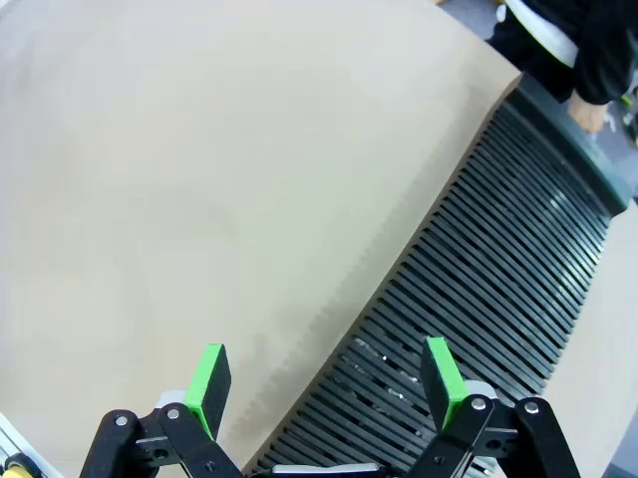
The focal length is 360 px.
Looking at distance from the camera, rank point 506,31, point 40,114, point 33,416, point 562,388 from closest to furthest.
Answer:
point 33,416 < point 40,114 < point 562,388 < point 506,31

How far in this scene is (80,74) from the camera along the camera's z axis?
0.845ft

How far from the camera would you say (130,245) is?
0.244m

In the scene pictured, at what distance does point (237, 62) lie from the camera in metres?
0.281

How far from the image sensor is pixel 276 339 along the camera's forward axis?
0.820ft

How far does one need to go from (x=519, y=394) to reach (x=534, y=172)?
0.637 ft

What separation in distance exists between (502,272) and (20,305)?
0.399m

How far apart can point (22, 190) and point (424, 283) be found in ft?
1.124

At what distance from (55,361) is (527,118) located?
1.512ft

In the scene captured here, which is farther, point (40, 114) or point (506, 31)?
point (506, 31)

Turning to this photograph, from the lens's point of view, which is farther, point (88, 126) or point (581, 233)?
point (581, 233)

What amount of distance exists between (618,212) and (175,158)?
1.393 ft

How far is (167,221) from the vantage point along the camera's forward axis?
0.825 feet

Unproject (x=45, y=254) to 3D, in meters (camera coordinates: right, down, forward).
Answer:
(-0.222, 0.007, 0.232)

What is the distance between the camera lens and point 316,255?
0.264 m

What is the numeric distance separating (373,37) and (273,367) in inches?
12.11

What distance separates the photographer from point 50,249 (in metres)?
0.233

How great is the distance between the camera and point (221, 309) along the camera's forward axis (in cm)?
24.8

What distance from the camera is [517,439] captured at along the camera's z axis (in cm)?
8.5

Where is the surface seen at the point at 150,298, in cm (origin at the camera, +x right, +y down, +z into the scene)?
(-12.3, 3.8, 24.1)

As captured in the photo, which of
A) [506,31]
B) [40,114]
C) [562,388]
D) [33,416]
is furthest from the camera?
[506,31]

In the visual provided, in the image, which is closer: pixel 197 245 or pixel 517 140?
pixel 197 245

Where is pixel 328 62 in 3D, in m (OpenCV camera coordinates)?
(0.008, -0.164, 0.293)
